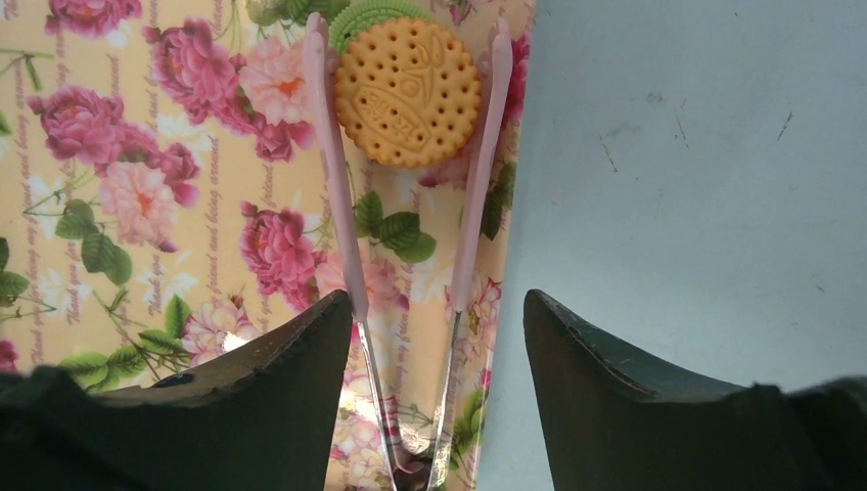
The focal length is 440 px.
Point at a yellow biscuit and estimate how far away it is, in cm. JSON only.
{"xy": [407, 86], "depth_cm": 14.1}
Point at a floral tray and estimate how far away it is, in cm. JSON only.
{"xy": [167, 227], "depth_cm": 17.2}
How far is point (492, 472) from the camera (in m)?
0.197
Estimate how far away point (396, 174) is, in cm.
16.7
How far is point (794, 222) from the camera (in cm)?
17.3
